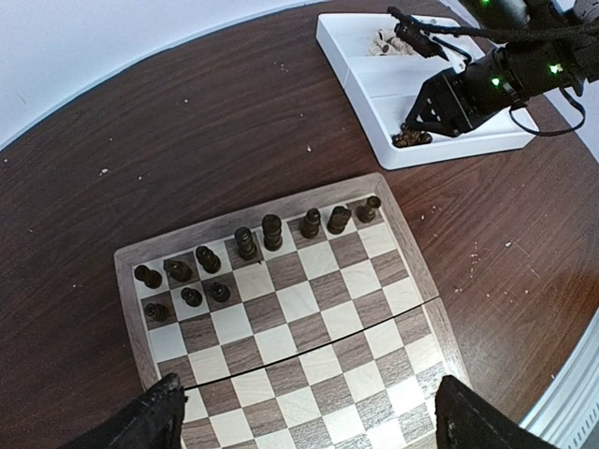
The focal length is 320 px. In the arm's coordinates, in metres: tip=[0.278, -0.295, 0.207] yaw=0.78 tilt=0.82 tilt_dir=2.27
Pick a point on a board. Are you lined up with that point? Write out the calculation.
Board: at (329, 348)
Where the gripper would land, going straight down: (293, 372)
Offset right in the picture ≈ 0.031 m
Offset up in the picture ≈ 0.021 m
Picture right, in the arm's axes = (cos(yaw), sin(yaw)) = (cos(0.78), sin(0.78)) = (0.711, 0.703)
Picture up, in the arm's axes = (-sin(yaw), cos(yaw)) = (-0.703, 0.711)
Move = offset right × picture right + offset up × picture up = 0.031 × (0.711, 0.703) + 0.021 × (-0.703, 0.711) = (0.007, 0.037) m
Target = tip + move = (0.278, -0.295) + (0.007, 0.037) = (0.285, -0.258) m
Length of the move = √(0.007² + 0.037²) = 0.038 m
Lined up (within 0.02 m)? 0.038 ≥ 0.02, so no
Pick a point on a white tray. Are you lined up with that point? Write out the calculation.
White tray: at (381, 84)
Where the gripper would land, going straight down: (293, 372)
Offset right in the picture ≈ 0.115 m
Offset up in the picture ≈ 0.362 m
Picture right, in the arm's axes = (cos(yaw), sin(yaw)) = (cos(0.78), sin(0.78)) = (0.711, 0.703)
Picture up, in the arm's axes = (-sin(yaw), cos(yaw)) = (-0.703, 0.711)
Move = offset right × picture right + offset up × picture up = 0.115 × (0.711, 0.703) + 0.362 × (-0.703, 0.711) = (-0.173, 0.338) m
Target = tip + move = (0.278, -0.295) + (-0.173, 0.338) = (0.105, 0.043) m
Length of the move = √((-0.173)² + 0.338²) = 0.380 m
Lined up (within 0.02 m)? 0.380 ≥ 0.02, so no
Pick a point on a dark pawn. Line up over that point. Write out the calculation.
Dark pawn: at (148, 276)
Where the gripper would land, going straight down: (293, 372)
Offset right in the picture ≈ -0.126 m
Offset up in the picture ≈ 0.072 m
Picture right, in the arm's axes = (cos(yaw), sin(yaw)) = (cos(0.78), sin(0.78)) = (0.711, 0.703)
Picture up, in the arm's axes = (-sin(yaw), cos(yaw)) = (-0.703, 0.711)
Move = offset right × picture right + offset up × picture up = -0.126 × (0.711, 0.703) + 0.072 × (-0.703, 0.711) = (-0.140, -0.037) m
Target = tip + move = (0.278, -0.295) + (-0.140, -0.037) = (0.138, -0.332) m
Length of the move = √((-0.140)² + (-0.037)²) = 0.145 m
Lined up before the move (within 0.02 m)? 0.145 ≥ 0.02, so no
